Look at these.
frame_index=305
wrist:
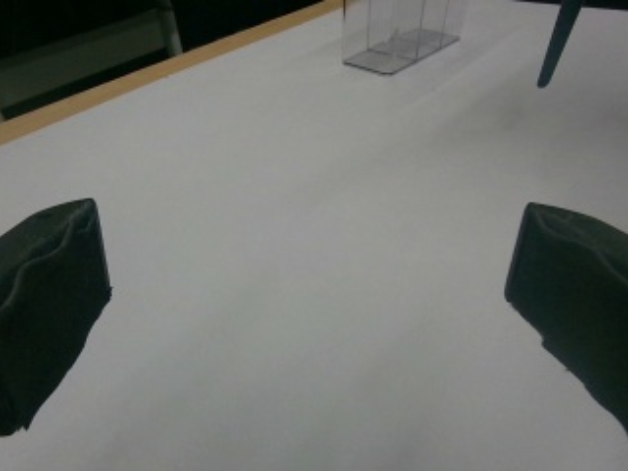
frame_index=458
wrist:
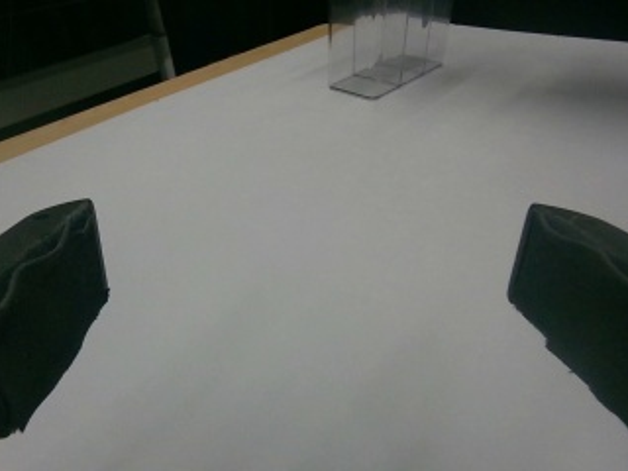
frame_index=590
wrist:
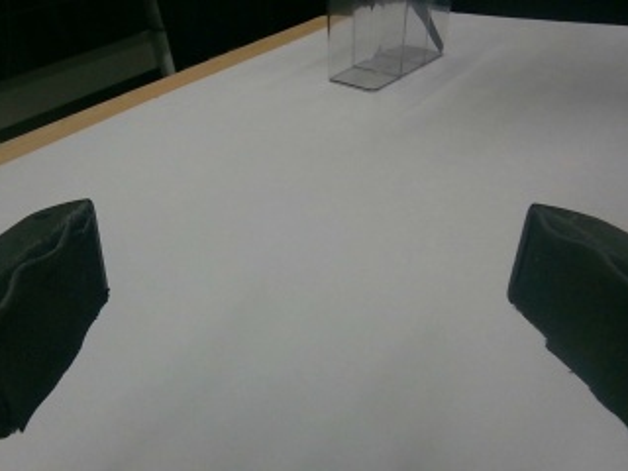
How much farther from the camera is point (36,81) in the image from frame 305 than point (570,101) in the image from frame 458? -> 1048 mm
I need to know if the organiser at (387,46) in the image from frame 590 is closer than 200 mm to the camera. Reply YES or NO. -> NO
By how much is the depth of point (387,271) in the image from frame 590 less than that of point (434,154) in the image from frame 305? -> 70 mm
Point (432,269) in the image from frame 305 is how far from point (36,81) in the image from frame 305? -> 1727 mm
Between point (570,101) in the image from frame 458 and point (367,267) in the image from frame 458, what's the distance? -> 293 mm
